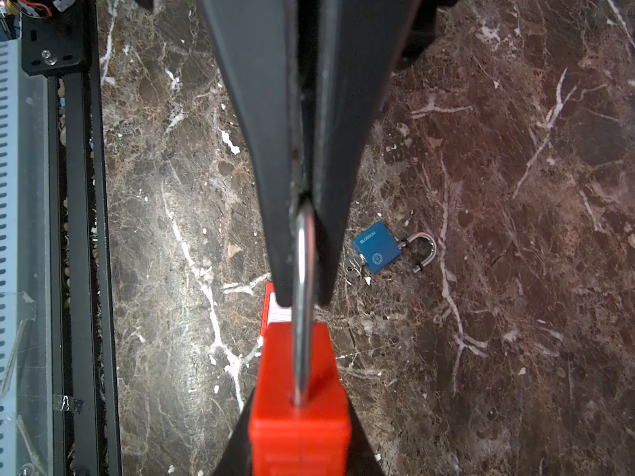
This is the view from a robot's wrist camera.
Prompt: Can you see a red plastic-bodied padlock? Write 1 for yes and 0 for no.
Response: 1

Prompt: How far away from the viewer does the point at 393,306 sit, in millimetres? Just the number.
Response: 272

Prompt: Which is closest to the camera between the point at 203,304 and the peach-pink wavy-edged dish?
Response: no peach-pink wavy-edged dish in view

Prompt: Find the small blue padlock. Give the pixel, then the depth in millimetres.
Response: 376,247, 268 mm

